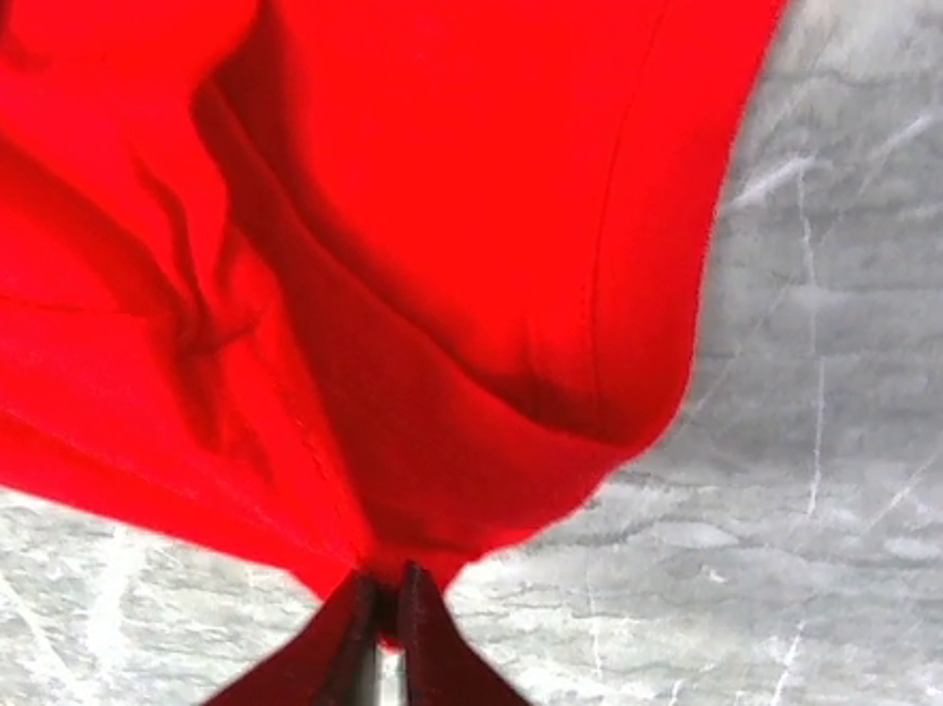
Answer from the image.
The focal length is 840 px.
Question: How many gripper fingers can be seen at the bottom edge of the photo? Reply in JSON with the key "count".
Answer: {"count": 2}

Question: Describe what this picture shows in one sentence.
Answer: A two-fingered gripper is at the edge of a piece of bright red fabric lying in folds on a grey, streaked surface.

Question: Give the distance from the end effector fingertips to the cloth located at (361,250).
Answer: Approx. 57 millimetres

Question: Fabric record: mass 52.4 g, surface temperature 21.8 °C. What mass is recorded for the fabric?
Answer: 52.4 g

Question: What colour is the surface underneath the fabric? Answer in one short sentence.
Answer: The surface is grey with whitish streaks.

